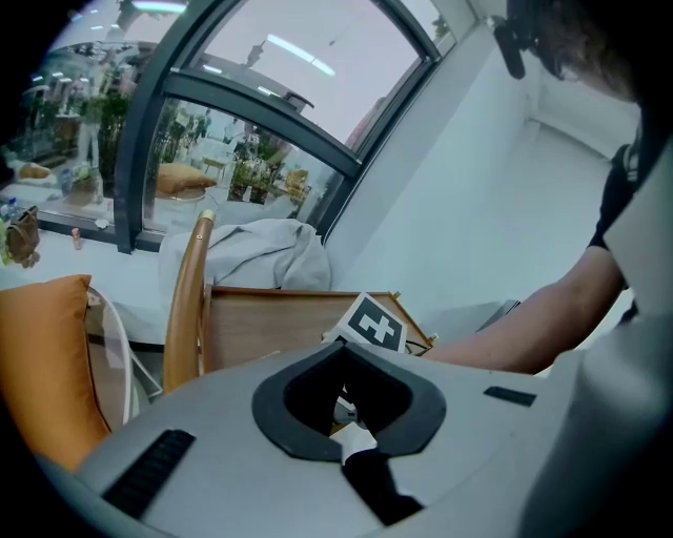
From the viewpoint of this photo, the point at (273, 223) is 65.5 cm away.
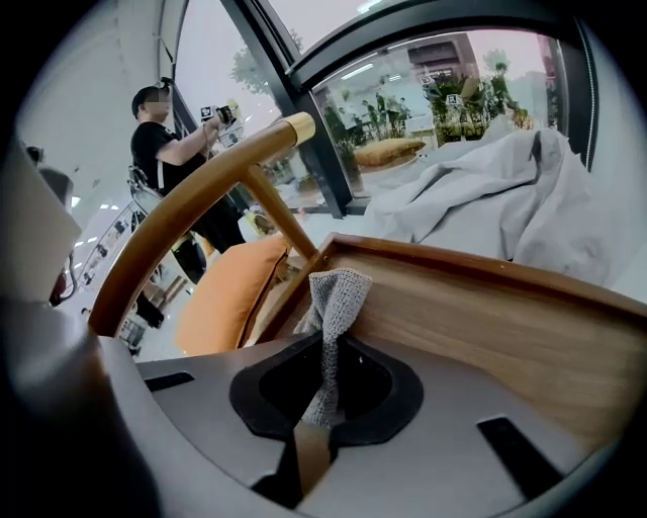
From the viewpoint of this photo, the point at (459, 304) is 8.3 cm away.
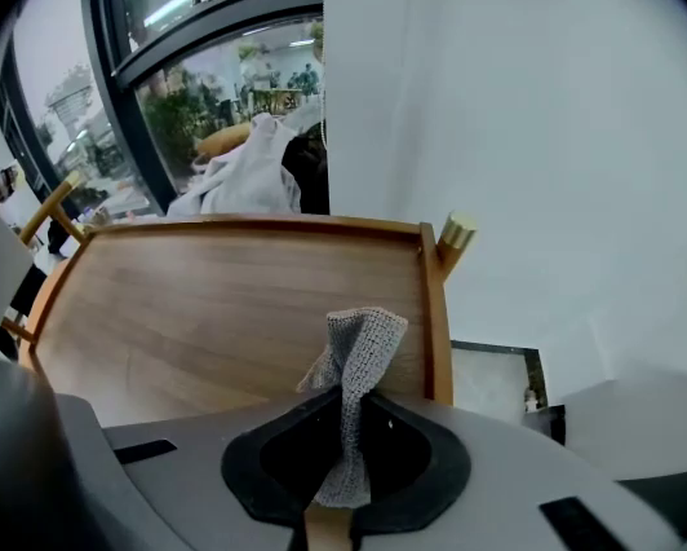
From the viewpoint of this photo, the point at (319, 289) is 14.8 cm away.
